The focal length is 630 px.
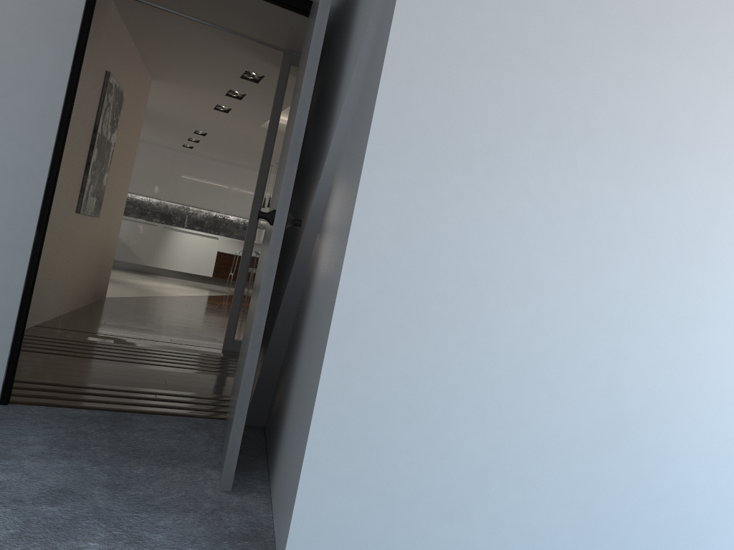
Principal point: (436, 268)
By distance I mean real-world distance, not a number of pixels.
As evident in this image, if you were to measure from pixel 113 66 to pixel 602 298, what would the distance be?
4.95 meters

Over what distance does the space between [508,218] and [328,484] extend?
0.88 meters

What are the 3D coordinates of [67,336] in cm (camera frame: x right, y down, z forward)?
(-256, 47, 438)

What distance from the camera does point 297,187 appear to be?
2901 millimetres

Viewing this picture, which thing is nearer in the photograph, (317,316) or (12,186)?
(317,316)

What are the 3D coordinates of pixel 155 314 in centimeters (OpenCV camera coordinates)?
(-289, 47, 648)

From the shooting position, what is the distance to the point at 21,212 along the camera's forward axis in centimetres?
259

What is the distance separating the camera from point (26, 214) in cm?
260

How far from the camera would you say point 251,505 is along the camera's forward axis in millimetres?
2094

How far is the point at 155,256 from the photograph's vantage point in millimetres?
12247

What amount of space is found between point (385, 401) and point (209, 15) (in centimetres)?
407

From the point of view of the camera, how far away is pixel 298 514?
1.65m

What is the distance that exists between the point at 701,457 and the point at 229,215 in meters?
12.7

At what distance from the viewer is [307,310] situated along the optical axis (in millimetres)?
2263

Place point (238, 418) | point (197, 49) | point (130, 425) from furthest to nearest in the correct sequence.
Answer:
1. point (197, 49)
2. point (130, 425)
3. point (238, 418)

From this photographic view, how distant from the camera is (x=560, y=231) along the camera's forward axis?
73.5 inches

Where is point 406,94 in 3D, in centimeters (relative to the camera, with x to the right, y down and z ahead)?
(-8, -47, 171)

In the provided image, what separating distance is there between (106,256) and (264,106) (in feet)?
7.83

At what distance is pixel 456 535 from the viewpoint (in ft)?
5.89

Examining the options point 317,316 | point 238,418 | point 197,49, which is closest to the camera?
point 317,316

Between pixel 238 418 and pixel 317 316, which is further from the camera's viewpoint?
pixel 238 418

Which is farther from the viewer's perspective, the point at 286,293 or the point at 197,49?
the point at 197,49

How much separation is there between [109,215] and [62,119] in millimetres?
4042
